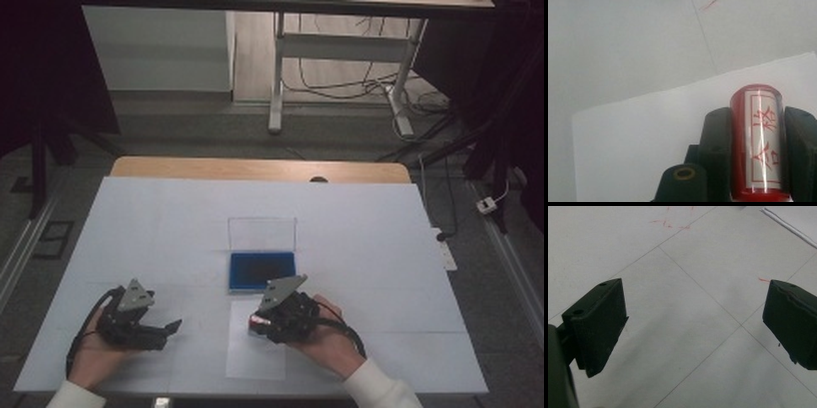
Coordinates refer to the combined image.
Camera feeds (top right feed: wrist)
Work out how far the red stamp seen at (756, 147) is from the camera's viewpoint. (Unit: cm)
8.1 cm.

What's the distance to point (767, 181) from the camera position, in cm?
7.6 cm.

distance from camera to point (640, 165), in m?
0.142 m.

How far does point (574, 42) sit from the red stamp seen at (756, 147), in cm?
14.5 cm.

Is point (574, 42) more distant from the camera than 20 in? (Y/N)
N.

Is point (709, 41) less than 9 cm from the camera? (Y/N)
N.

